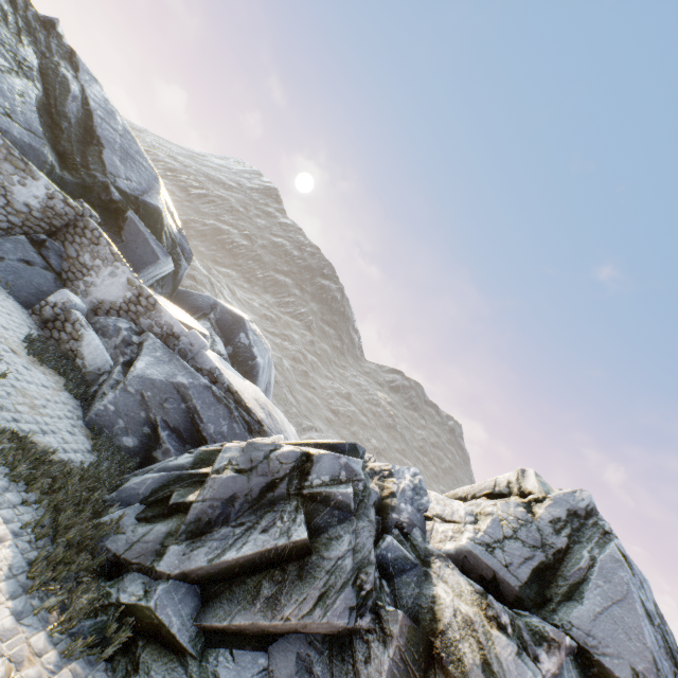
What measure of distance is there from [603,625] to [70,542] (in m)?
8.09

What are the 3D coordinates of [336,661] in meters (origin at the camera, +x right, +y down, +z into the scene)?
(-0.04, 4.77, 5.01)

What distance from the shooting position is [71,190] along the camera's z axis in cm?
1330

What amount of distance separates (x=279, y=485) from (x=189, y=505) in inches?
66.4

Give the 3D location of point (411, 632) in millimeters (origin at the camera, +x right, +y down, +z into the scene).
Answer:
(1020, 4133, 4766)

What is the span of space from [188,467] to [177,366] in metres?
3.38

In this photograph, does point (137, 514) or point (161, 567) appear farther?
point (137, 514)

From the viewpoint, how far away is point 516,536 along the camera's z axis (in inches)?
237

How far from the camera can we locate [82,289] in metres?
11.2

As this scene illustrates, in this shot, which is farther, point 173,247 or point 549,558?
point 173,247

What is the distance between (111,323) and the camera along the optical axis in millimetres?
10609

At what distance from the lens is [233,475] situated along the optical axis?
21.2ft

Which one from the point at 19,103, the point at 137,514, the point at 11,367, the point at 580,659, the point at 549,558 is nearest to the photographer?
the point at 580,659

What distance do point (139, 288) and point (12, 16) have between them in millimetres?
12593

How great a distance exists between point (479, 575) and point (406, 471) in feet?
9.15

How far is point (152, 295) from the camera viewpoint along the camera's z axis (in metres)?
11.4

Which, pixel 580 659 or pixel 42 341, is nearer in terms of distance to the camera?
pixel 580 659

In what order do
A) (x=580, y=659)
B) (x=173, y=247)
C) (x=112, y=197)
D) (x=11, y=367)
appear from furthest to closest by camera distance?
(x=173, y=247), (x=112, y=197), (x=11, y=367), (x=580, y=659)

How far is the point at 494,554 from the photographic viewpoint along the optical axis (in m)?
5.74

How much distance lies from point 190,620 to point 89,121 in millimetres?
18991

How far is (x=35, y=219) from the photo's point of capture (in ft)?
35.7

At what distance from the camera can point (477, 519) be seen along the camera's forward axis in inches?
253

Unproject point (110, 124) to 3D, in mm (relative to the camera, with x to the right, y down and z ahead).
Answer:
(-10638, -9996, 15797)
